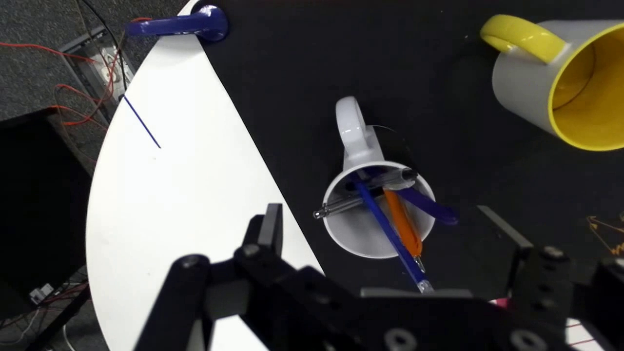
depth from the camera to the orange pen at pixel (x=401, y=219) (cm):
26.7
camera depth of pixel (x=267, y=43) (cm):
31.3
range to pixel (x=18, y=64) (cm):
113.0
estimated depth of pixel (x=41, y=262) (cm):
100.9
